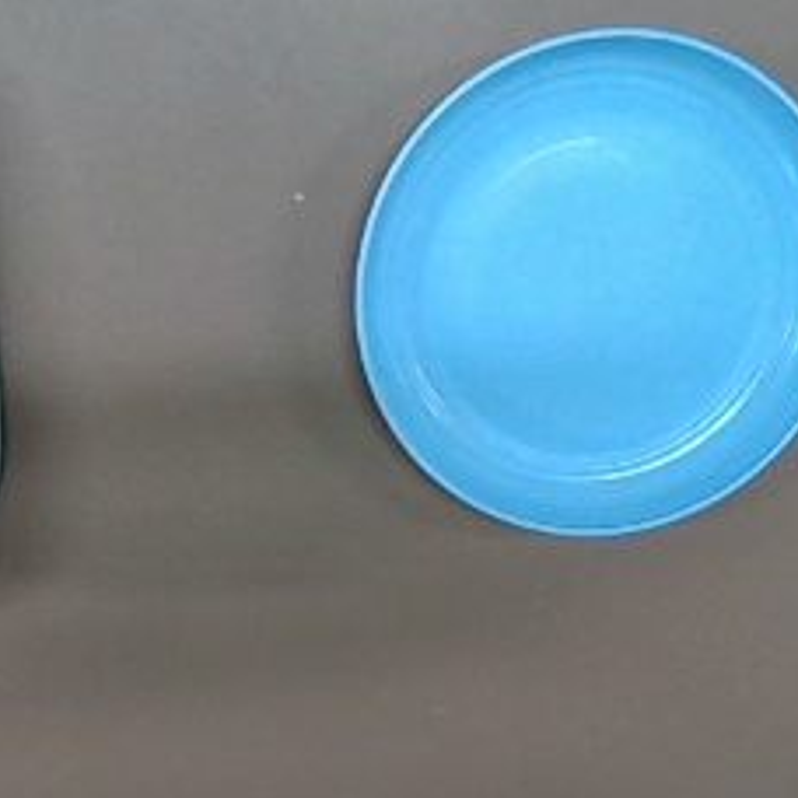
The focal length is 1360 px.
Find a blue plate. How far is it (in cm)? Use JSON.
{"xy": [607, 281], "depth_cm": 55.1}
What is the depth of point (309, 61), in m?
0.526
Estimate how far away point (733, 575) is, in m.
0.597
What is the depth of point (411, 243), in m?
0.540
